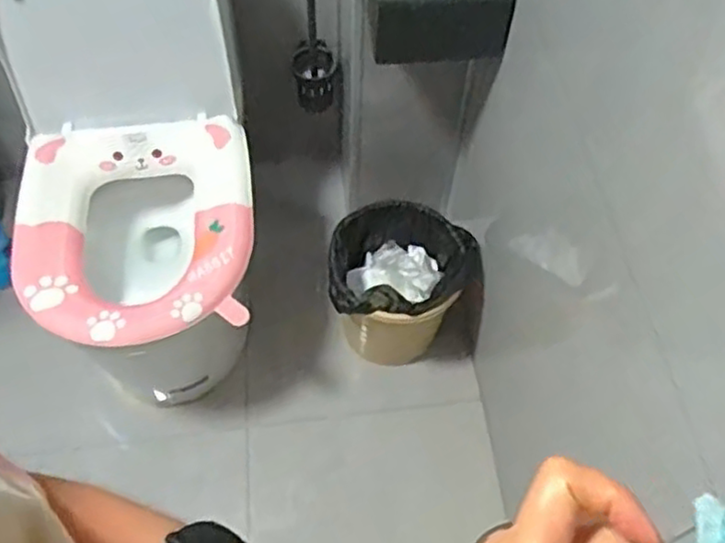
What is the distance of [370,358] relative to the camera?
153.6 centimetres

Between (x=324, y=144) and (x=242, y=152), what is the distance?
33.6 centimetres

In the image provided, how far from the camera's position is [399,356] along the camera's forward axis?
59.86 inches

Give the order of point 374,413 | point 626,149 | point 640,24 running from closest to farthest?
point 640,24, point 626,149, point 374,413

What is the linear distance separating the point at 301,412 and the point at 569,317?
577 millimetres

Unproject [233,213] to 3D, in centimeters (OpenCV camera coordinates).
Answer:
(-21.4, -9.9, 118.1)

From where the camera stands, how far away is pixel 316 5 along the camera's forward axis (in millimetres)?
1299

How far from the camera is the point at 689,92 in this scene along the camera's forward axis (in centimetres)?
123.9

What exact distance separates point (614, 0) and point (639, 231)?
479mm

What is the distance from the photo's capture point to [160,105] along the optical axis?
1.472 metres

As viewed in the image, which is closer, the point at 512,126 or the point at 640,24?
the point at 640,24

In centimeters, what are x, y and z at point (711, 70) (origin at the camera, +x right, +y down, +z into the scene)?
(63.2, -36.5, 121.6)

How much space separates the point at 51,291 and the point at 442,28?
0.748 metres

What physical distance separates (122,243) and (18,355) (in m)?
0.346

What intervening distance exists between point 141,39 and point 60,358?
66.9cm

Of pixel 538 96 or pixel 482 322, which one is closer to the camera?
pixel 538 96

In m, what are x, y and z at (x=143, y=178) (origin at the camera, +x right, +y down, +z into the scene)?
(-0.387, -0.167, 1.258)

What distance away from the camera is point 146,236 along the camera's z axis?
4.521ft

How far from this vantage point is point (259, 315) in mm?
1566

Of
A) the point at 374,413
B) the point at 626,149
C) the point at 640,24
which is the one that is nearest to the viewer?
the point at 640,24

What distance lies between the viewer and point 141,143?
3.991 ft

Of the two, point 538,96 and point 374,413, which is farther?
point 374,413

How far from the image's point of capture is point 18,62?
126.9cm
